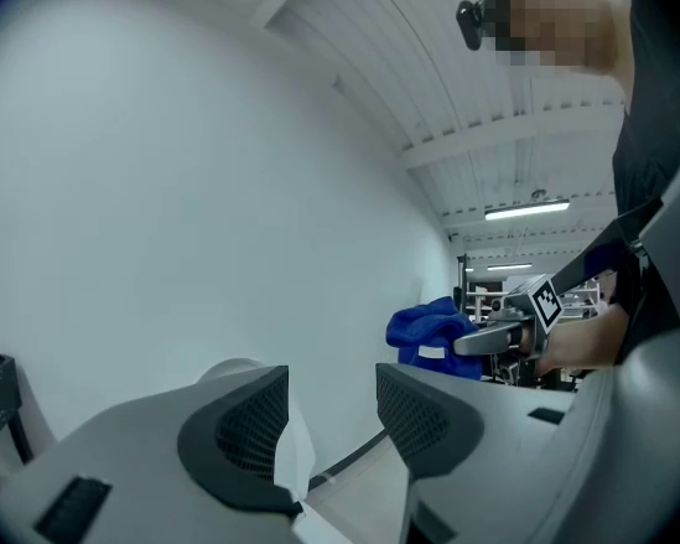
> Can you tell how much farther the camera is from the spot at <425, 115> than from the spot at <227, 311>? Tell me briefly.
My estimate is 82.3 centimetres.
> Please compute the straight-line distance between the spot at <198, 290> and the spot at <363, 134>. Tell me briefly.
About 163.3 centimetres, straight-line.
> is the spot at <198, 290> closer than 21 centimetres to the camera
no
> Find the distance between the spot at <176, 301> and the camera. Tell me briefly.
I'd say 42.9 centimetres.
